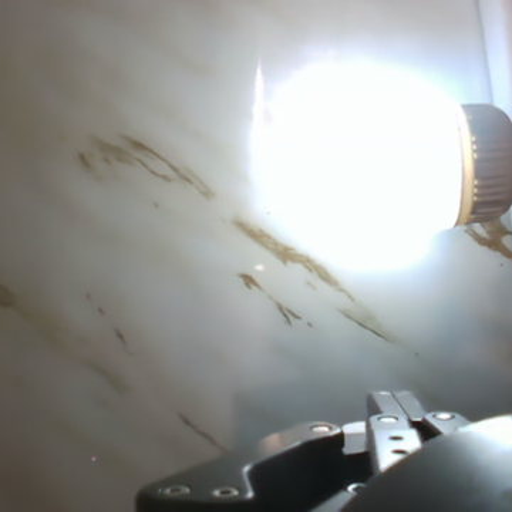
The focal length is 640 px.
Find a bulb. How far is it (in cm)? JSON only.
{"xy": [360, 132], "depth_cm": 33.7}
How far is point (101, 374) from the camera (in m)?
0.352
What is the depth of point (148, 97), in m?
0.339
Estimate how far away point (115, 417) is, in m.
0.353
